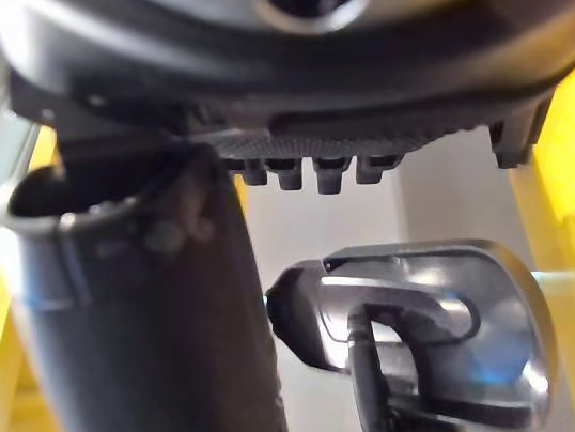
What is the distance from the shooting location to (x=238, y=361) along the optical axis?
6.6 centimetres

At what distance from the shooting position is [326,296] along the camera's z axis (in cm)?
14.3

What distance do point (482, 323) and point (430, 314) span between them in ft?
0.052

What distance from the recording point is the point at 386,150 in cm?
7.0

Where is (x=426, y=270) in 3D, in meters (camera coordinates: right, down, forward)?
(0.047, 0.018, 0.112)

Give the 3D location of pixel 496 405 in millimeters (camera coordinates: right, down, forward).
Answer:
(66, 60, 104)

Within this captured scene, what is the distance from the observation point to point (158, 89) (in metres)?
0.046

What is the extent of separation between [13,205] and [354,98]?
53mm

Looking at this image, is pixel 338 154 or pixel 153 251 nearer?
pixel 153 251

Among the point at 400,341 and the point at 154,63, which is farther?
the point at 400,341

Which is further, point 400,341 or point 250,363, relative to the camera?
point 400,341

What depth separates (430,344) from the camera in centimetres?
11.9

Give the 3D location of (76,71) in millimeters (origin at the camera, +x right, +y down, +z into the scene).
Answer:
(-30, -20, 44)

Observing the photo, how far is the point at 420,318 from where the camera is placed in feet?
0.384

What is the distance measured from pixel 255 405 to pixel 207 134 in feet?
0.191

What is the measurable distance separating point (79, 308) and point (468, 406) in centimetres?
12.7

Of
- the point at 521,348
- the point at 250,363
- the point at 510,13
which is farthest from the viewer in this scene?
the point at 521,348

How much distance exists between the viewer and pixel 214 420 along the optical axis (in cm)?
6.4

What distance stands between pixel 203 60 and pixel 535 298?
104 mm

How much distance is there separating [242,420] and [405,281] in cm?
7.3

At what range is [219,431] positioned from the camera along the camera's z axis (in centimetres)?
6.6

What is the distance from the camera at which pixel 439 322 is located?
11.2 cm

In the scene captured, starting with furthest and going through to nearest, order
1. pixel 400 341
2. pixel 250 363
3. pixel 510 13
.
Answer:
pixel 400 341 > pixel 250 363 > pixel 510 13
